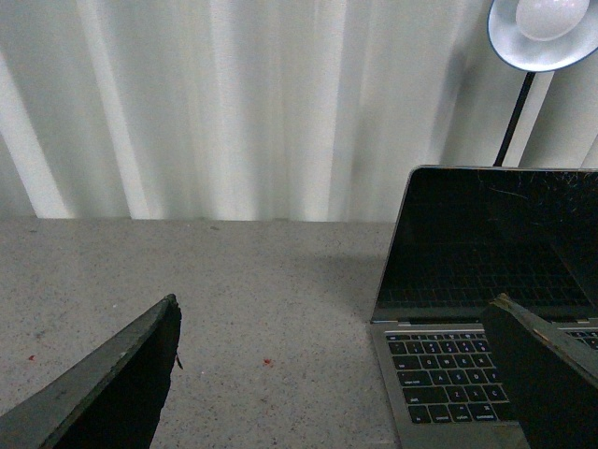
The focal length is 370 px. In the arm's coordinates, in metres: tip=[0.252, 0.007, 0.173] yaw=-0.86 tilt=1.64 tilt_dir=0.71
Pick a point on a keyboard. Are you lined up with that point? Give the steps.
Keyboard: at (440, 369)
Going straight down, the gripper lands: below the image
Gap right in the image ≈ 0.142 m
Gap up in the image ≈ 0.192 m
Image right, in the arm's axes = (cos(yaw), sin(yaw)) = (cos(-0.86), sin(-0.86)) = (0.652, -0.758)
Image up, in the arm's axes = (-sin(yaw), cos(yaw)) = (0.758, 0.652)
Move = gap right × image right + gap up × image up = 0.142 × (0.652, -0.758) + 0.192 × (0.758, 0.652) = (0.238, 0.018) m
Target = tip + move = (0.252, 0.007) + (0.238, 0.018) = (0.490, 0.025) m
Distance to move = √(0.238² + 0.018²) = 0.239 m
Lined up (within 0.02 m)? 0.239 ≥ 0.02, so no
